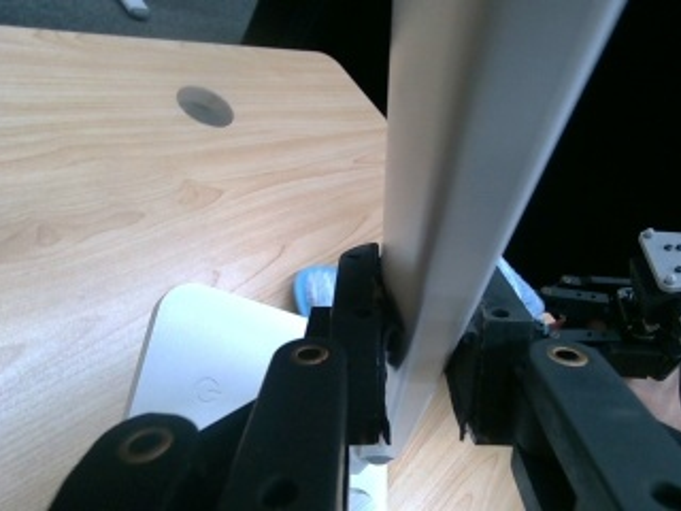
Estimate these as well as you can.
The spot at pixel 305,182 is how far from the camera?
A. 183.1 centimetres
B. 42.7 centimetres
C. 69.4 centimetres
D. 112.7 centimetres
B
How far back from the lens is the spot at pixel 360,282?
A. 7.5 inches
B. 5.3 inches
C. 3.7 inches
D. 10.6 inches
C
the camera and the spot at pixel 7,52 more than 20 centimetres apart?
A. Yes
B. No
A
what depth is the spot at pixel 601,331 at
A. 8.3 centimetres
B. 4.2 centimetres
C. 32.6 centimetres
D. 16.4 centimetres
C
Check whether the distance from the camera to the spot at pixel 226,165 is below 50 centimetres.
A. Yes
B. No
A
